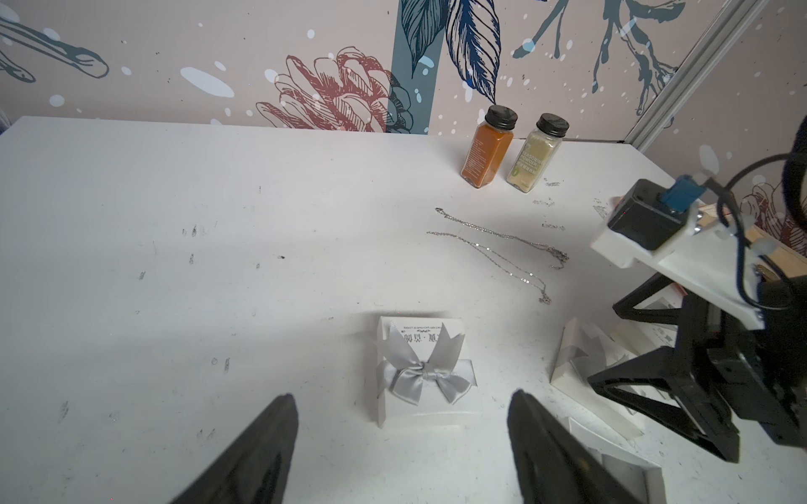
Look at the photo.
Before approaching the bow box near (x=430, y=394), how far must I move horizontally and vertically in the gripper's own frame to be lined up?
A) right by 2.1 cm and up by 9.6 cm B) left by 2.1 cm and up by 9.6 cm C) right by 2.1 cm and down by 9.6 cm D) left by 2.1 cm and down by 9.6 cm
C)

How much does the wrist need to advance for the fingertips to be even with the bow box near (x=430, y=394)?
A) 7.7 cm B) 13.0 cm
A)

